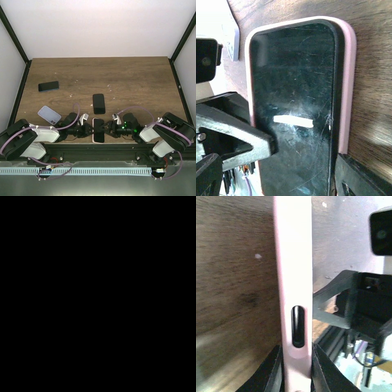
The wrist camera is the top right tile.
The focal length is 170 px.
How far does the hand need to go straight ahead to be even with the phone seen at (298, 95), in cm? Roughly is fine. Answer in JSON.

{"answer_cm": 2}

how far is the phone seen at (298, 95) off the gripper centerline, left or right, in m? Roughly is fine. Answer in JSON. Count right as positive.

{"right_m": 0.01}

